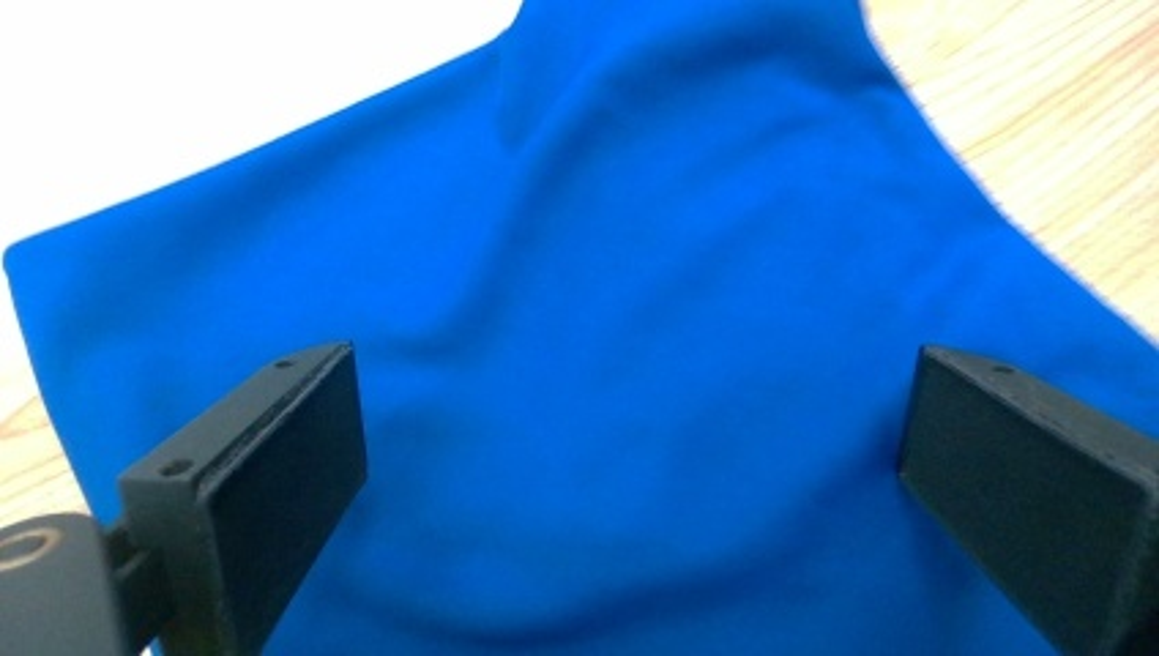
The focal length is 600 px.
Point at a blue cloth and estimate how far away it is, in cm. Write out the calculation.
Position in the image: (654, 315)
Endpoints: (25, 328), (1135, 328)
Span in the image = 1135 - 25 = 1110 px
Physical span ≈ 20.4 cm
Depth = focal length · physical span / span in the image = 600 · 20.4 / 1110 = 11.0 cm
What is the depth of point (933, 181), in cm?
12.8
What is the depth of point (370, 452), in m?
0.096
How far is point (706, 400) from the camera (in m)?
0.098
